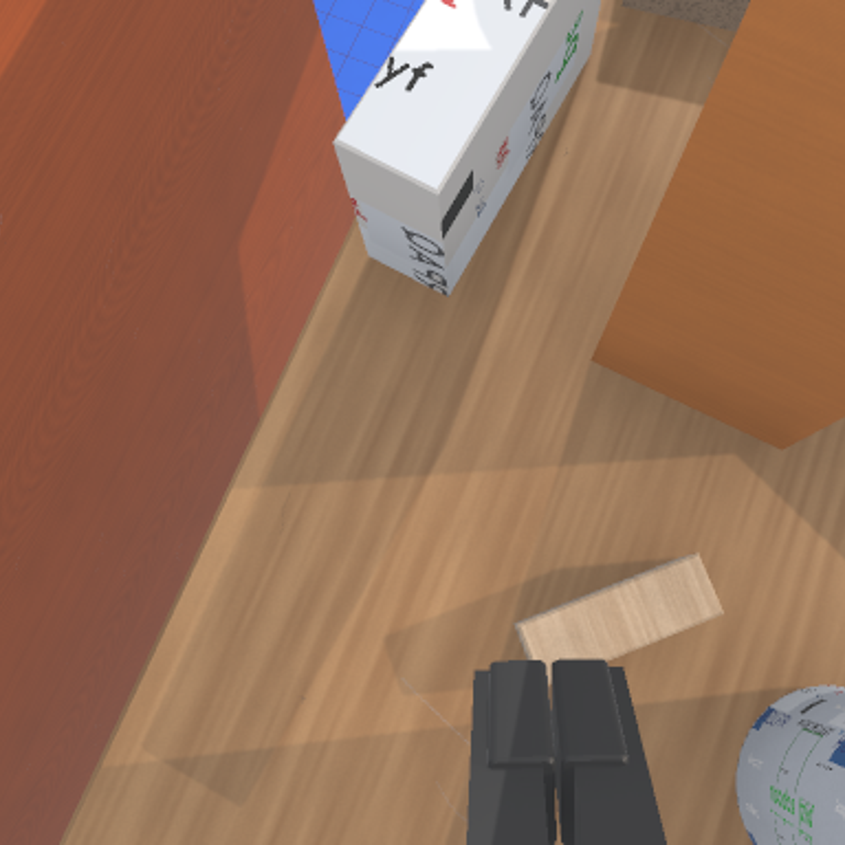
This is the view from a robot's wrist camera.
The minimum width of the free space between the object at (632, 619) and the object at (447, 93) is 10 cm.
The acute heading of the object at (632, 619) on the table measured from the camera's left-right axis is 20 deg.
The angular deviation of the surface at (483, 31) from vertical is 90 deg.
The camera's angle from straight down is 13 deg.
